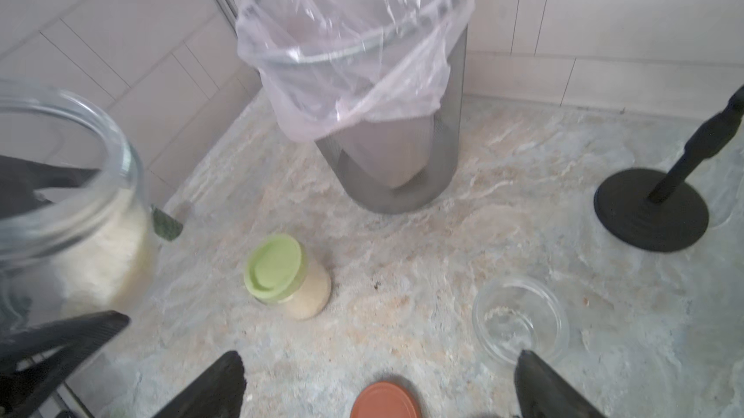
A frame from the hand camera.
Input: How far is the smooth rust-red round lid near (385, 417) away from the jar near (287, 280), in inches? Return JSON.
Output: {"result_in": 7.3}
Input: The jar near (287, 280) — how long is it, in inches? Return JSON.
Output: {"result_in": 4.7}
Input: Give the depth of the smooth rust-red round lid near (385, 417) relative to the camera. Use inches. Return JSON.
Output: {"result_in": 13.2}
